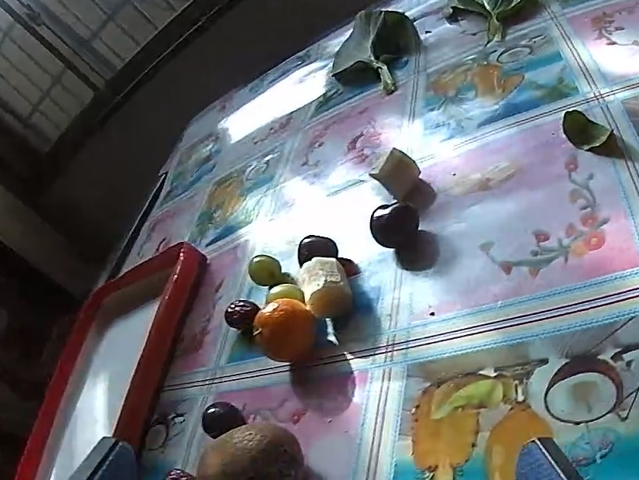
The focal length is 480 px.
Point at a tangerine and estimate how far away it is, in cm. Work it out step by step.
Location: (283, 329)
Edge pixels: (253, 326), (316, 334)
Size in the image = sqrt((316 - 253)**2 + (334 - 326)**2) = 64 px
True size ~ 3.6 cm
Depth = focal length * true size / size in the image = 480 * 3.6 / 64 = 27.0 cm
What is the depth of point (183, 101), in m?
1.502
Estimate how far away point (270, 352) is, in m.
0.272
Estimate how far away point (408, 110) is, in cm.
37.3
